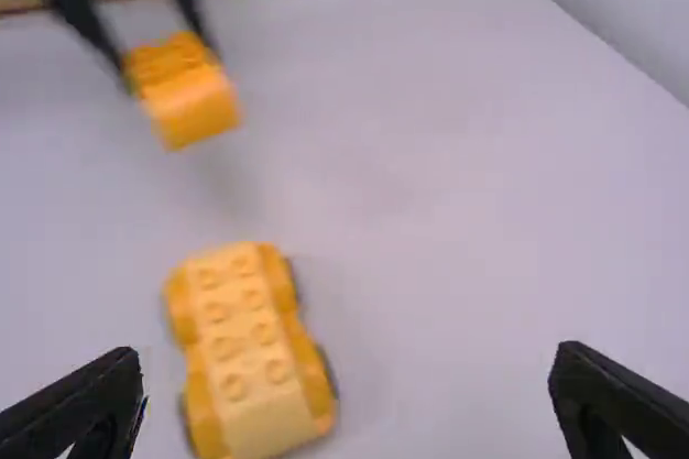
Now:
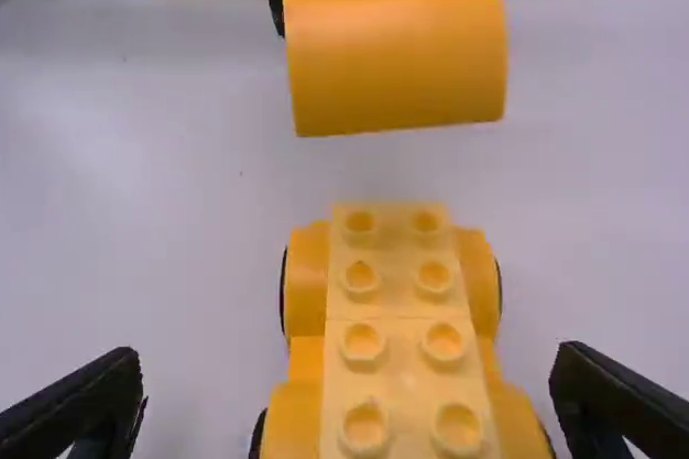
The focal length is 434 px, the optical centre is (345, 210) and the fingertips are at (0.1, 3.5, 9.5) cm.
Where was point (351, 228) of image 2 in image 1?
[200, 280]
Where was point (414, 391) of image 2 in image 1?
[252, 361]
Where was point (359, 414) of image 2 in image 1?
[227, 382]
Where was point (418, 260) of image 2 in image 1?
[241, 290]
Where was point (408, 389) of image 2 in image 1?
[249, 361]
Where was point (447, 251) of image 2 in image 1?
[257, 278]
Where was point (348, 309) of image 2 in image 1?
[210, 331]
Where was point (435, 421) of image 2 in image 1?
[265, 370]
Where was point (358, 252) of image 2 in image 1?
[207, 294]
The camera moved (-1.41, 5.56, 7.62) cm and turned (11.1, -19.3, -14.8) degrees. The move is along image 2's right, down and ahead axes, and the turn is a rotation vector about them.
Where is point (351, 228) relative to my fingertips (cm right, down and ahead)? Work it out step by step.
Same point in image 1: (200, 280)
Lens distortion: small
Without the rotation = (200, 280) rotated by (-11.1, 19.3, 14.8) degrees = (324, 342)
Shift in y = 342 - 228 = 114 px
Pixels from centre = 342 - 210 = 132 px
Depth = (focal length × move down - pixels from centre × move ahead) / shift = (434 × 5.56 - 132 × 7.62) / 114 = (2413.04 - 1005.84) / 114 = 1407.2 / 114 = 12.3 cm
Right of the camera = (x - centre x) × depth / focal length = (351 - 345) × 12.3 / 434 = 0.2 cm
Down from the camera = (y - centre y) × depth / focal length = (228 - 210) × 12.3 / 434 = 0.5 cm
From the fingertips = (right, down, depth) - fingertips = (0.2, 0.5, 12.3) - (0.1, 3.5, 9.5) = (0.1, -3.0, 2.8) cm
Between the fingers? no
